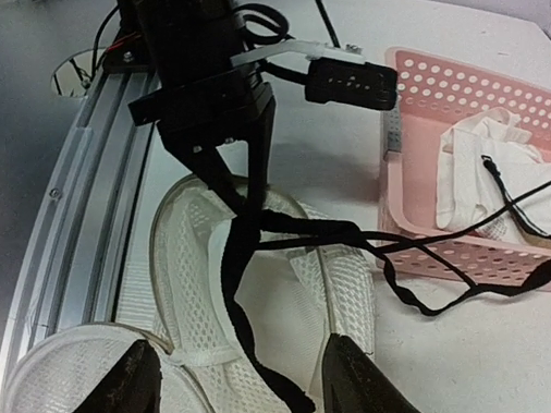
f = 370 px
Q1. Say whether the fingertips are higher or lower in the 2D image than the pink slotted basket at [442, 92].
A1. Lower.

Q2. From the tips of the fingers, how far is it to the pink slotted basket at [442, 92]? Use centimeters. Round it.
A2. 36 cm.

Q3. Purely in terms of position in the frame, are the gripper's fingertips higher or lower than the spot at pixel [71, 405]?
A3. Higher.

